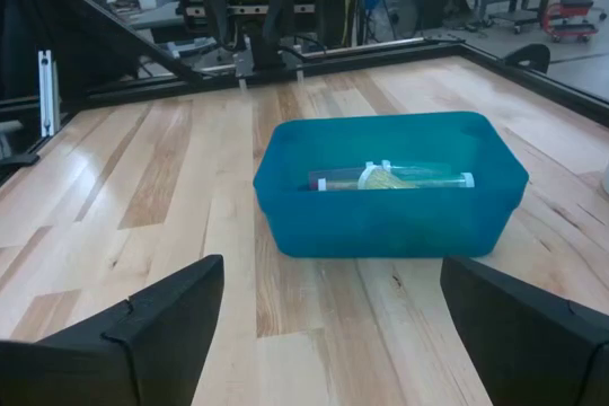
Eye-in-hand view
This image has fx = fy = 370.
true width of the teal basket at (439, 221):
17.5 centimeters
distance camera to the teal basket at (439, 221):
24.9 centimeters
